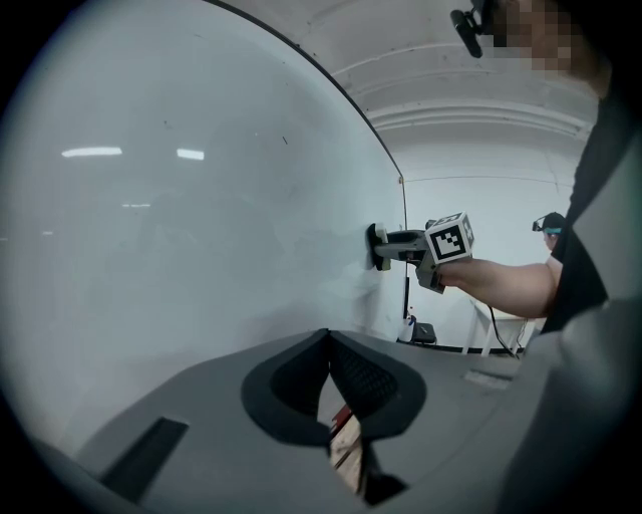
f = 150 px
The spot at (218, 284) is how far from the camera?
A. 4.5 in
B. 2.9 in

A

How far into the scene is the spot at (416, 293), counting from the camera?
A. 378.2 in
B. 65.6 in
C. 210.9 in
D. 117.6 in

B

If you measured straight from the spot at (329, 255) to the spot at (441, 209) with a ruler, what would you get?
A. 78.3 in
B. 167.3 in
C. 764.4 in
D. 357.7 in

A

how far away is the spot at (201, 236) from the camera in this shot
A. 2.7 in
B. 4.1 in

B

Of the spot at (441, 209) and the spot at (329, 255), which lies nearer to the camera?
A. the spot at (329, 255)
B. the spot at (441, 209)

A

How far off is the spot at (209, 229) from whoever took this picture?
A. 1.4 in
B. 2.4 in
C. 7.5 in
D. 4.2 in

D

Tell me how far it is between the spot at (408, 161) and the spot at (209, 229).
A. 94.0 in
B. 184.5 in

A

